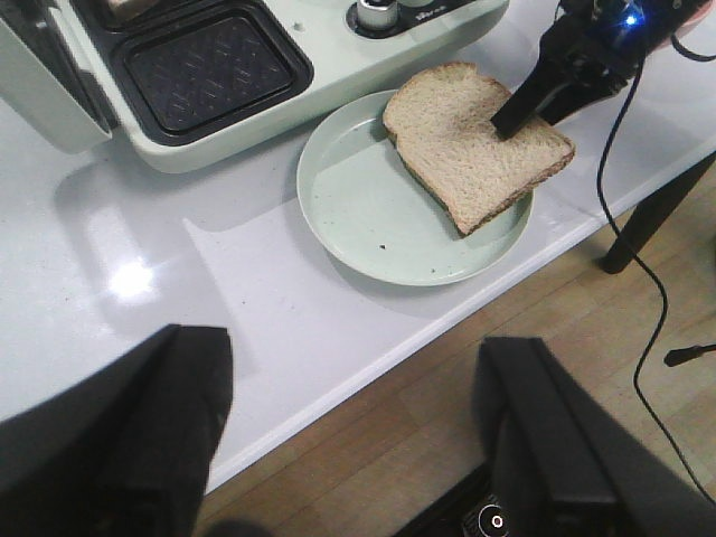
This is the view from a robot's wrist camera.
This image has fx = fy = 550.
how far the point at [491, 247] from the point at [270, 49]
Measure in m. Tell me briefly. About 0.236 meters, straight-line.
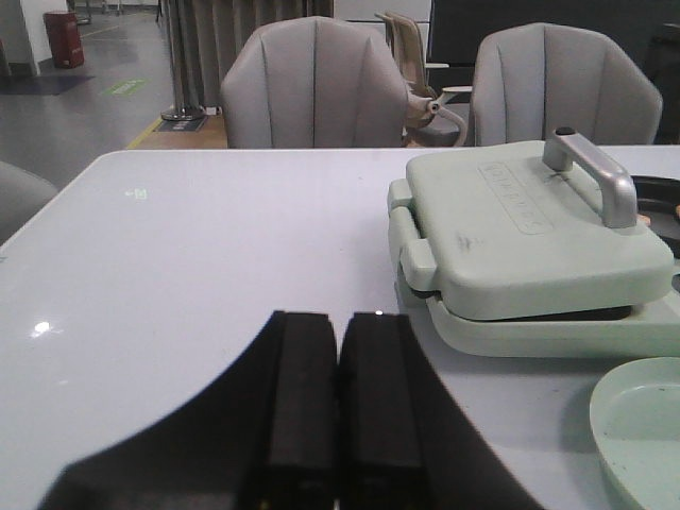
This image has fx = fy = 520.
how far the point at [272, 482] from the point at [346, 43]
Measure in m. Tell me briefly. About 1.461 meters, straight-line.
